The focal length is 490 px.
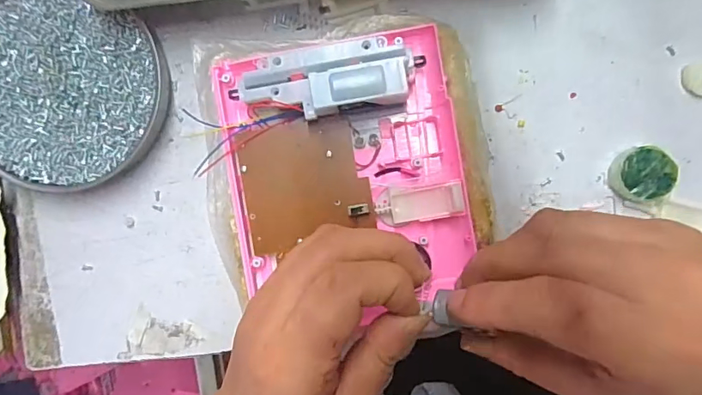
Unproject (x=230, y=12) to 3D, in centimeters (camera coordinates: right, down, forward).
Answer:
(-8.0, -12.2, 32.3)

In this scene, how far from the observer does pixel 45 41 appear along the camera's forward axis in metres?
0.318

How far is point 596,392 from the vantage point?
0.184m

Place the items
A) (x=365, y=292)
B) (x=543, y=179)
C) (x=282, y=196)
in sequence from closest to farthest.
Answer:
(x=365, y=292)
(x=282, y=196)
(x=543, y=179)

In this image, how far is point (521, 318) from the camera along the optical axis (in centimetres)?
16.5

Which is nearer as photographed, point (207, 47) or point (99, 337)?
point (207, 47)

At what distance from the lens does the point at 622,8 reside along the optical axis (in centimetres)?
30.4

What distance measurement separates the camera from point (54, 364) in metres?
0.339

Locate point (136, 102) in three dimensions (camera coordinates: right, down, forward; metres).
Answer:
(-0.142, -0.063, 0.321)

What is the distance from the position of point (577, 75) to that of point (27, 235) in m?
0.386

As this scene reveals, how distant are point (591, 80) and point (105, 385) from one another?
3.239ft

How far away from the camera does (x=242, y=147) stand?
28.5 cm

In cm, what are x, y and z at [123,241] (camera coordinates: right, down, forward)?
(-15.7, 3.0, 33.5)

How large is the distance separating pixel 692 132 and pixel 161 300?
364 millimetres

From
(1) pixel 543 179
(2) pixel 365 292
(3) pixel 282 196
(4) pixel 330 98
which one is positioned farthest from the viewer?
(1) pixel 543 179

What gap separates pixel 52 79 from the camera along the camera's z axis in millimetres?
323

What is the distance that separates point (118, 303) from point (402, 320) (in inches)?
8.92

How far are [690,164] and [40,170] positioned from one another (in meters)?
0.415

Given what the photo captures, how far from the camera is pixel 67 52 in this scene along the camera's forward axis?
321 millimetres

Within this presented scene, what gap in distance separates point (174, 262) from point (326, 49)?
17.7 centimetres

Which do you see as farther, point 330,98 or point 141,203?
point 141,203

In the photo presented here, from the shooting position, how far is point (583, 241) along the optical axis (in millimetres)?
173

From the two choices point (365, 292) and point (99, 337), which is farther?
point (99, 337)
